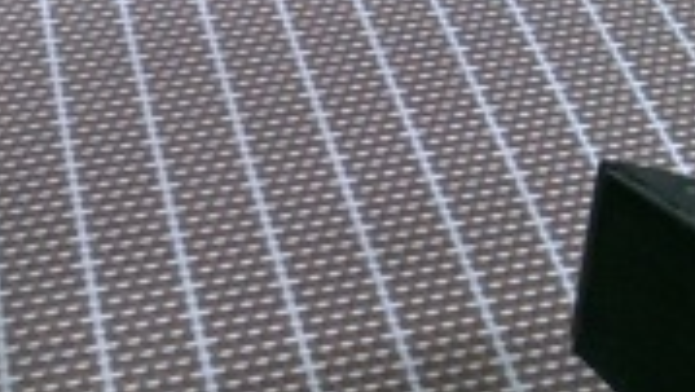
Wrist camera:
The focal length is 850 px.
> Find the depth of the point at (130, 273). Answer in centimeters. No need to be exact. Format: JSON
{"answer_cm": 11}
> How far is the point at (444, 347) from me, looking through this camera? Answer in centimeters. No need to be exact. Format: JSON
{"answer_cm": 12}
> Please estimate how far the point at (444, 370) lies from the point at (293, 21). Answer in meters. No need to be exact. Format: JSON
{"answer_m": 0.06}
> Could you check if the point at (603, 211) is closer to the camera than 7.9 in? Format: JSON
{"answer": true}
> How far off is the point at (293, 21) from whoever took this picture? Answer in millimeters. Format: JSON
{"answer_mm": 138}
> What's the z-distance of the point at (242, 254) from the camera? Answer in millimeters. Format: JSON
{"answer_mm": 116}
